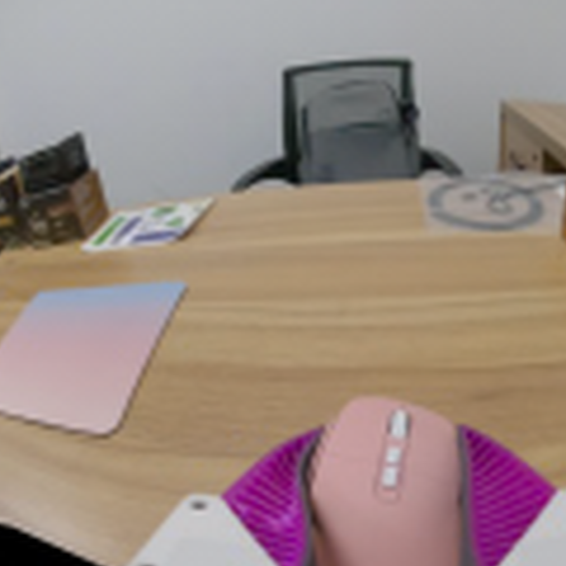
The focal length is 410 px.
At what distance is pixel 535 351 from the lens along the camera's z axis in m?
0.271

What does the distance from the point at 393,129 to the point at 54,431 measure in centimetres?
108.8

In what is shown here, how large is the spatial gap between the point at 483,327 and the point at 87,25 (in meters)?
2.127

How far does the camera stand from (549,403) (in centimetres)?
22.8

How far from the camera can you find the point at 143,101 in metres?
1.713

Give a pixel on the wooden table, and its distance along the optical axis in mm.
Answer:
(370, 313), 353 mm

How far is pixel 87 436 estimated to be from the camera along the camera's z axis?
0.291 m

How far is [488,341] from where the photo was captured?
293 millimetres

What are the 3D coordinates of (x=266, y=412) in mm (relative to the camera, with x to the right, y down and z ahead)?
(-15, 91, 284)

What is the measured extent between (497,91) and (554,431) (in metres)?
1.590

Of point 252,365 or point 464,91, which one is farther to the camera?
point 464,91

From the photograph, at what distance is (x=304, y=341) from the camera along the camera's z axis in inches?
13.38

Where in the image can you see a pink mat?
[77, 351]

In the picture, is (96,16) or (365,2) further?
(96,16)

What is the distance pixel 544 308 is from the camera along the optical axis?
30.6 centimetres

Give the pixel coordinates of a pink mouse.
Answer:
(393, 511)

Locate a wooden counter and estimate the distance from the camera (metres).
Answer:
[323, 337], 0.340 metres

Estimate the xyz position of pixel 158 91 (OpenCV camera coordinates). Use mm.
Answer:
(-610, -842, 1675)

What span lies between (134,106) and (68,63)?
514 millimetres

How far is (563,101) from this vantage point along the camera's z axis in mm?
1290

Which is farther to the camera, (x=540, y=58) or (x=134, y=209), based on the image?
(x=540, y=58)
